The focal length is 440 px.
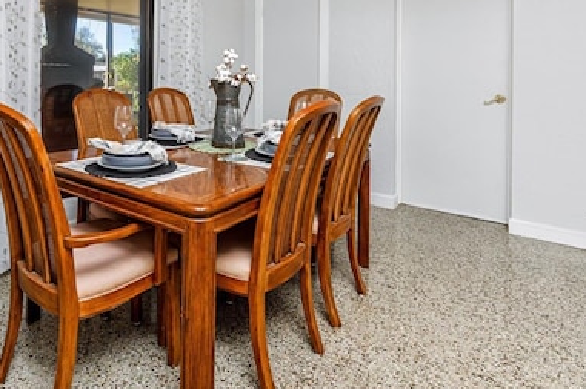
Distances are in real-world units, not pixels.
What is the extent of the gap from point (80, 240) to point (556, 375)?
181 centimetres

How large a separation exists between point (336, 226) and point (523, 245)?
73.2 inches

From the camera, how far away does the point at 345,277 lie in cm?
265

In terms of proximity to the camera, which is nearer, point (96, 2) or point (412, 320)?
point (412, 320)

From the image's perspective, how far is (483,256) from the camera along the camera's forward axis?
3.14 m

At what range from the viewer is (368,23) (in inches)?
154

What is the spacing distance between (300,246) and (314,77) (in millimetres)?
2826

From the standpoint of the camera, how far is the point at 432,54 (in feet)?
12.7

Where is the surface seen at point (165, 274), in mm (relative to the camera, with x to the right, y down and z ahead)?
(-454, 276, 1532)

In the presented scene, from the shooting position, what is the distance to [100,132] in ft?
7.55

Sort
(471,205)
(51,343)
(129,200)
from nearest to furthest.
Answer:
(129,200)
(51,343)
(471,205)

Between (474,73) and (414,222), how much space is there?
1.28 m

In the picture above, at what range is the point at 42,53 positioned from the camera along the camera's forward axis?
2.66 m

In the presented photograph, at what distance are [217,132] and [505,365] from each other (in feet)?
5.06

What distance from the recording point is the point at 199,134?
2.73 meters

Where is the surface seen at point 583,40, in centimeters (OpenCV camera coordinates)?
(187, -104, 321)

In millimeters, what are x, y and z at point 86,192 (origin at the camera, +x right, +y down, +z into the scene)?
(-750, -3, 1507)

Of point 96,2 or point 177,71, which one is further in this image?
point 177,71

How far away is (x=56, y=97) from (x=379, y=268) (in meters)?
2.41

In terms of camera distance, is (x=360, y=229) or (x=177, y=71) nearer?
(x=360, y=229)

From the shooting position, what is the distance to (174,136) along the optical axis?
2.27 meters

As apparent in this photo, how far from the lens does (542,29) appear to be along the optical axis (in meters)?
3.31

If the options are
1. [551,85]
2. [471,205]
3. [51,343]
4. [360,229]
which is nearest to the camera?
[51,343]
